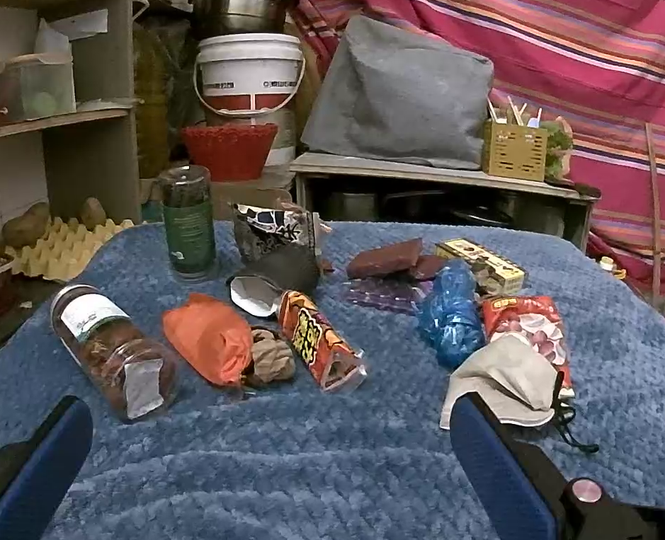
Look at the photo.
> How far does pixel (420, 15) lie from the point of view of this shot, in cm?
around 117.8 centimeters
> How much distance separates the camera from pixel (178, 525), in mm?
around 192 millimeters
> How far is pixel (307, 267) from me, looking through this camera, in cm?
around 43.4 centimeters
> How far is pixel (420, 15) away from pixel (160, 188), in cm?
around 112.7 centimeters
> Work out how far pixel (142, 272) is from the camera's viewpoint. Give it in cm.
around 49.6 centimeters
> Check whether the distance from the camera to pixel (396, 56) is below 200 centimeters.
yes
